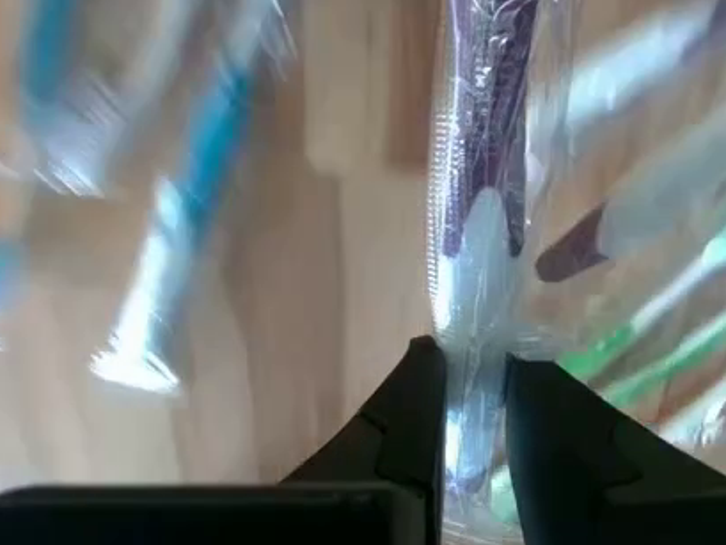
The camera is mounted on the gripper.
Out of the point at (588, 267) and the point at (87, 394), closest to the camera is the point at (588, 267).
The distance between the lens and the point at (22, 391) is twenty-four centimetres.
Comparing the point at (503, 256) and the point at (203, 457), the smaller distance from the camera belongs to the point at (503, 256).
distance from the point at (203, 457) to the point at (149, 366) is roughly five centimetres
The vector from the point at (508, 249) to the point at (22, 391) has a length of twenty-two centimetres.
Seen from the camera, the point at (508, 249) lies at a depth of ten centimetres.
